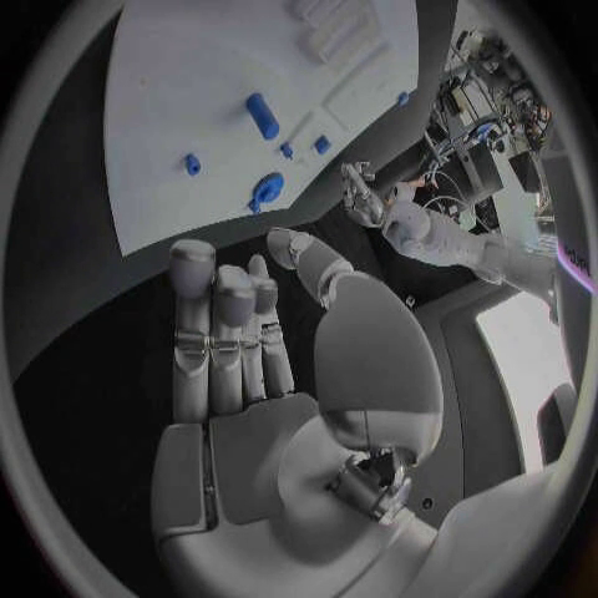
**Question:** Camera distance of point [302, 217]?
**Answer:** 0.615 m.

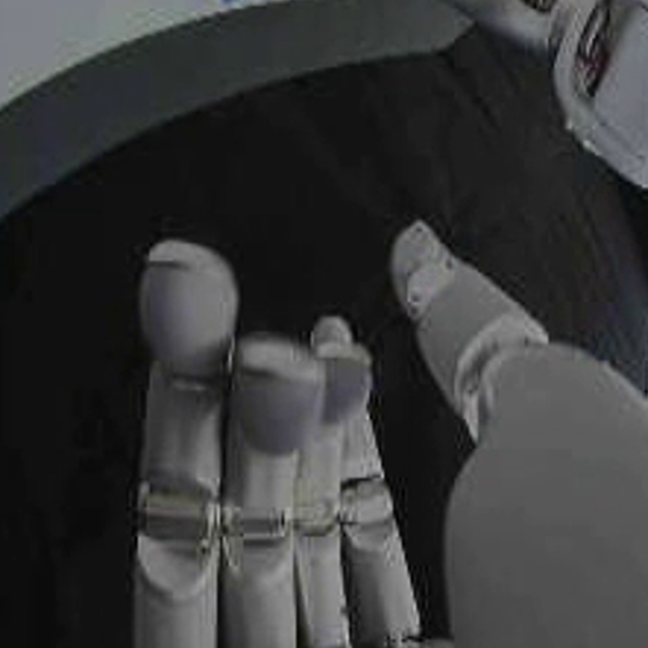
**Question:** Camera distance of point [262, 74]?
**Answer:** 0.438 m.

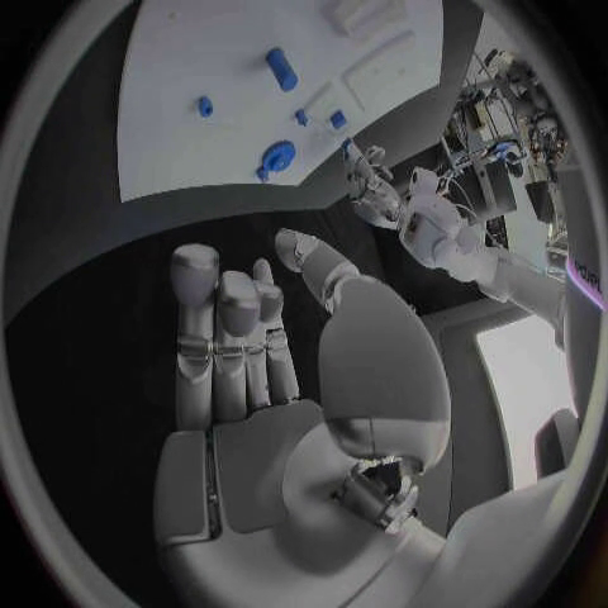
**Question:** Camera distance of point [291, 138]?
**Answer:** 0.223 m.

